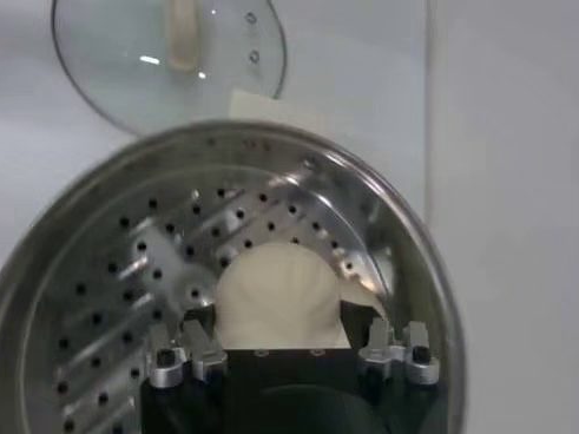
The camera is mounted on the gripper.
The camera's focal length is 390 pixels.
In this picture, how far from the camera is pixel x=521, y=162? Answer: The depth is 57.6 centimeters.
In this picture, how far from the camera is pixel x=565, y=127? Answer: The depth is 61.4 centimeters.
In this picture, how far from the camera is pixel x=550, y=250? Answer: The depth is 56.4 centimeters.
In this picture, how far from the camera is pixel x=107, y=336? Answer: The depth is 25.7 centimeters.
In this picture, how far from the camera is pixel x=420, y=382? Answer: The depth is 15.0 centimeters.
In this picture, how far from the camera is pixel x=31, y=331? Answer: The depth is 23.6 centimeters.
